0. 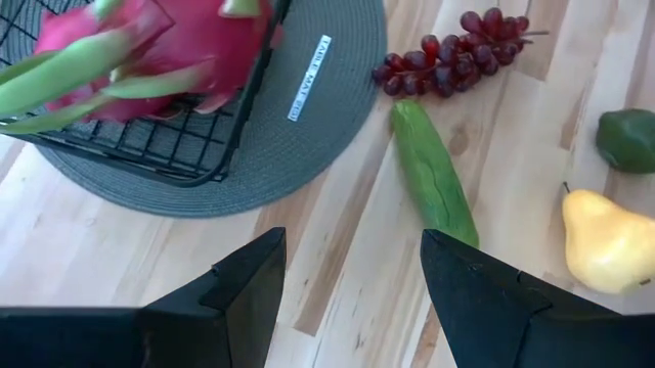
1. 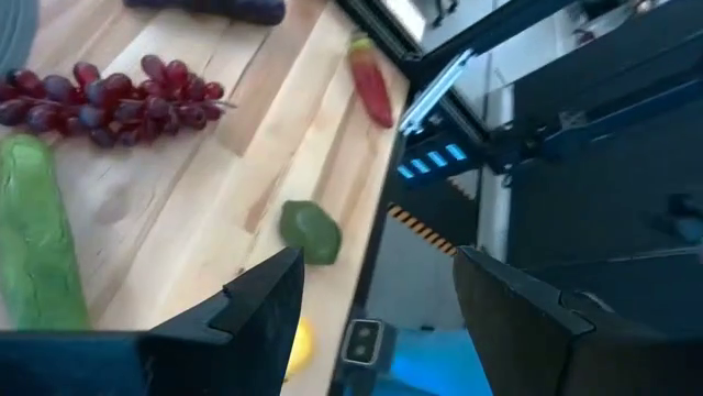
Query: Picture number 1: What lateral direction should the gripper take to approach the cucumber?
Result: left
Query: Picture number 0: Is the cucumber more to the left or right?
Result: right
